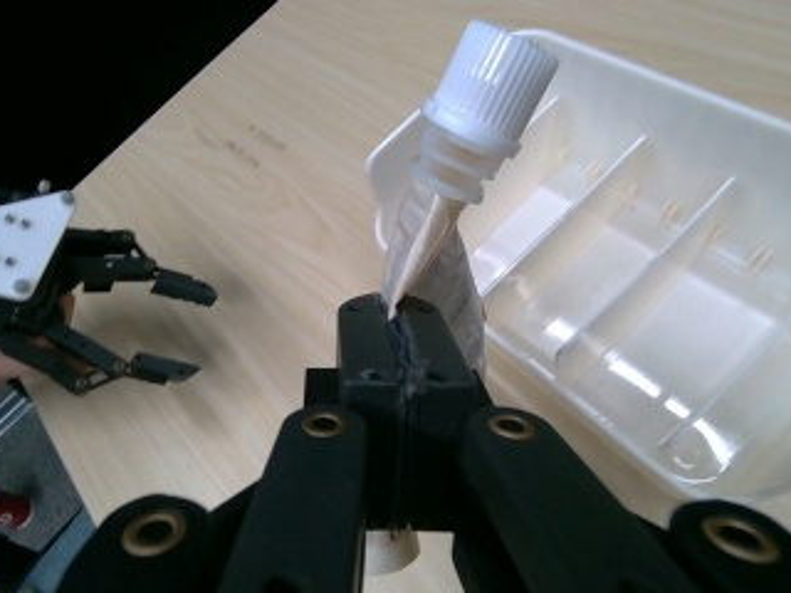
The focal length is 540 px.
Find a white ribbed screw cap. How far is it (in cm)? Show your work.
Position in the image: (483, 105)
Edges: (449, 69), (533, 110)
Size in pixels = √((533 - 449)² + (110 - 69)²) = 93 px
Physical size ≈ 1.5 cm
Distance = focal length · physical size / size in pixels = 540 · 1.5 / 93 = 8.7 cm
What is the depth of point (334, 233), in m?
0.40
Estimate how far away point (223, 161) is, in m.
0.47
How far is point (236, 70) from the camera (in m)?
0.53
